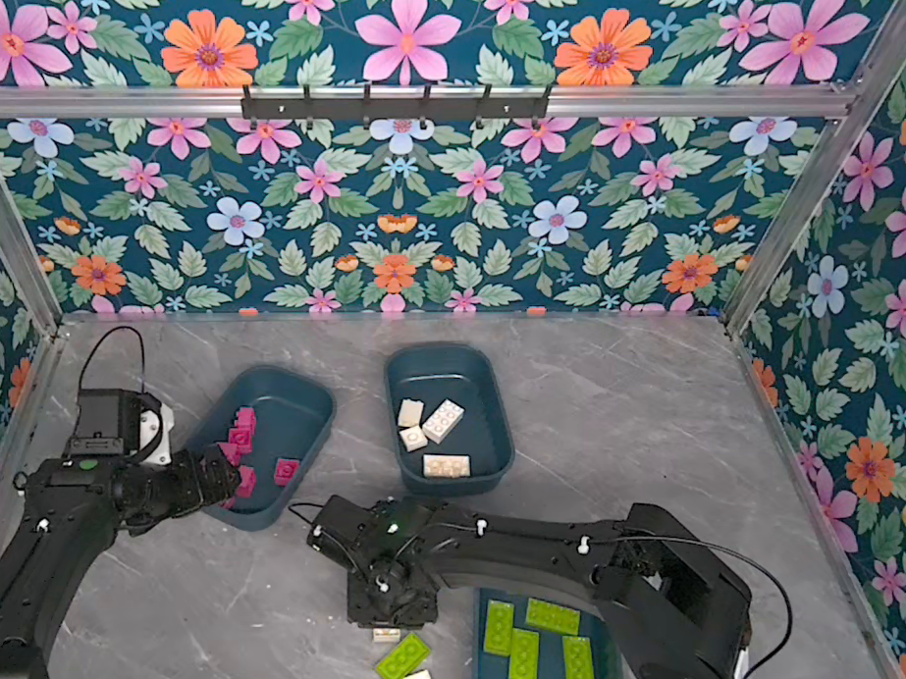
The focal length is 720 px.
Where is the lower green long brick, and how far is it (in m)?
(411, 651), 0.870 m
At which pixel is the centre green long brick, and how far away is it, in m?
(501, 626), 0.884 m
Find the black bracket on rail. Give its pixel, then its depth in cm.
(367, 110), 93.3 cm
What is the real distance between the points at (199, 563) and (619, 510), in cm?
57.7
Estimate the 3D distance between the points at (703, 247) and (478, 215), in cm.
37.3
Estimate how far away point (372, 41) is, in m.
0.896
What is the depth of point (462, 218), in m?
1.115
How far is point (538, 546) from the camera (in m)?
0.564
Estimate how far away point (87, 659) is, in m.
0.872
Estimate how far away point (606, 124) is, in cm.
99.6
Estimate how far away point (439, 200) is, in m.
1.090
